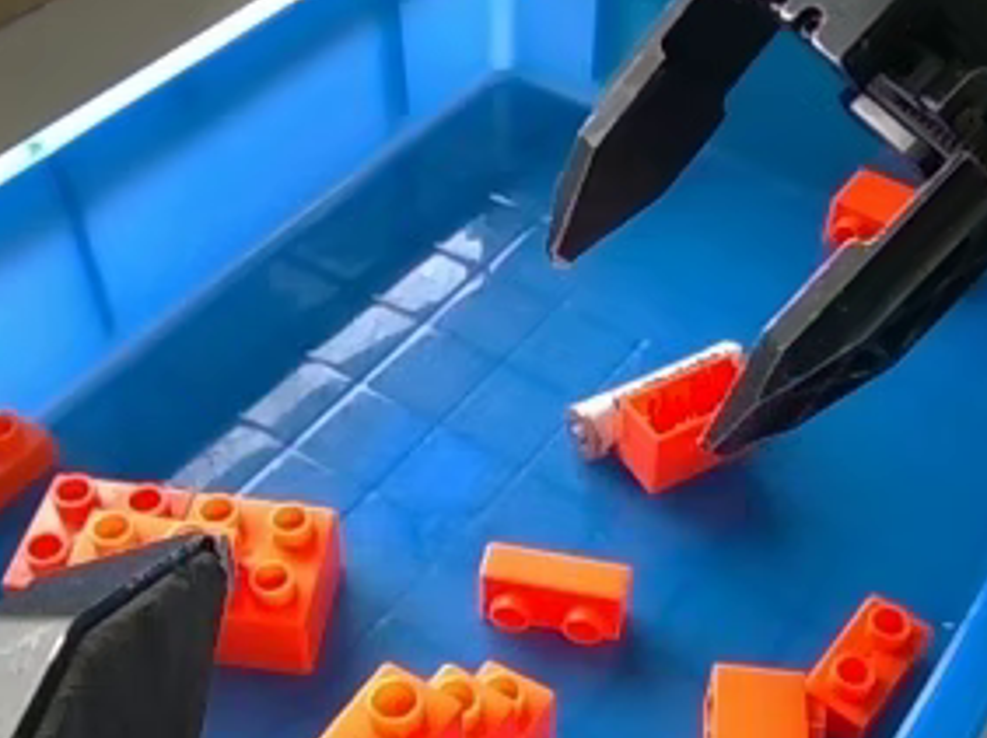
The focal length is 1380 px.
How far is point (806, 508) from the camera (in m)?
0.31
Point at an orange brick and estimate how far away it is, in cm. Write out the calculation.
Location: (691, 428)
Endpoints: (650, 376), (692, 476)
Size in the image = sqrt((692 - 650)**2 + (476 - 376)**2) = 108 px
True size ~ 2.4 cm
Distance = focal length * true size / size in the image = 1380 * 2.4 / 108 = 30.7 cm
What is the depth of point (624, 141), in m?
0.30
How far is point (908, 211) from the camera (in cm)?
25.4
